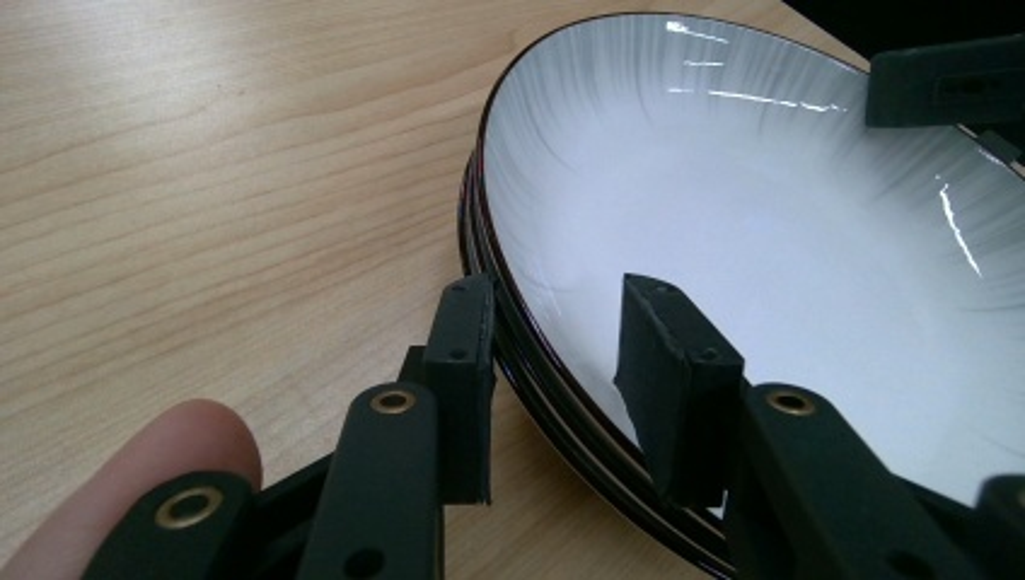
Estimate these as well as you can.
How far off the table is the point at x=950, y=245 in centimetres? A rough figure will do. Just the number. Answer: 3
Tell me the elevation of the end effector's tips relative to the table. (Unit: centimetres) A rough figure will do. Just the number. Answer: 4
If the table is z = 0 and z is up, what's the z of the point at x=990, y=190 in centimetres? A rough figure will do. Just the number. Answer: 5
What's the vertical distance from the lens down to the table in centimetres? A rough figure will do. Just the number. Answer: 13
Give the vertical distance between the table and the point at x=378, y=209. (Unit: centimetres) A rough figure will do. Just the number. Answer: 0
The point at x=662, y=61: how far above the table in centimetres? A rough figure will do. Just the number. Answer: 4
